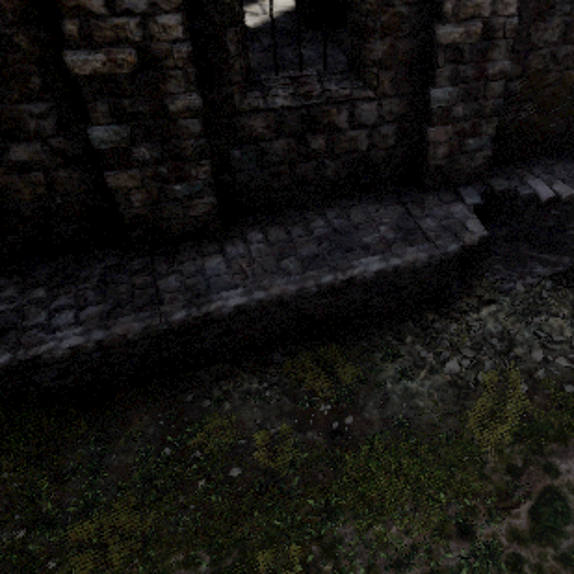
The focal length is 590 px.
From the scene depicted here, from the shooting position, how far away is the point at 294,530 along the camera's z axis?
700 cm

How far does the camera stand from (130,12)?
22.4 ft

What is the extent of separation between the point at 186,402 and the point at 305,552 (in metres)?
2.60

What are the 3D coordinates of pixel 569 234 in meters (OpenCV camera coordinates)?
(5.04, -0.92, 9.84)

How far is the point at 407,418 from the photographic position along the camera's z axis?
8.00 m

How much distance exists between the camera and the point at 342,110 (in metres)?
8.72

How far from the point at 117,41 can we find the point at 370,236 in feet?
14.3

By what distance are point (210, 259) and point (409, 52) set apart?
4.21 meters

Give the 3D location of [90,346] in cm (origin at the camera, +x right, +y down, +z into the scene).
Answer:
(-232, 68, 802)

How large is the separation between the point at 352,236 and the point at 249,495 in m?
3.98

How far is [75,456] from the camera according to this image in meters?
8.06

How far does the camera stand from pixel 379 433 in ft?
26.1

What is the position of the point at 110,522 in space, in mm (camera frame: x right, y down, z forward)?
(-1843, 2557, 7337)

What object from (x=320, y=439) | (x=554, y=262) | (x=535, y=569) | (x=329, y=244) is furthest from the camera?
(x=554, y=262)

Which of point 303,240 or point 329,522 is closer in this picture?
point 329,522

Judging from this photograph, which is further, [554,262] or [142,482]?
[554,262]

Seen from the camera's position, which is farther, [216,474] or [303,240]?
[303,240]

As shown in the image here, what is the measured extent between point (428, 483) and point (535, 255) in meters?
4.82

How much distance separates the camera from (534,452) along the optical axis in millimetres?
7529

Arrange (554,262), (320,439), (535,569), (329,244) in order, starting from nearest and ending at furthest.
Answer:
(535,569) < (320,439) < (329,244) < (554,262)

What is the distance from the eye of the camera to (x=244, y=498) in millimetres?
7149

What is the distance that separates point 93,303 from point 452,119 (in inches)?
230

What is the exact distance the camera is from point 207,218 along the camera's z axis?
9.10m
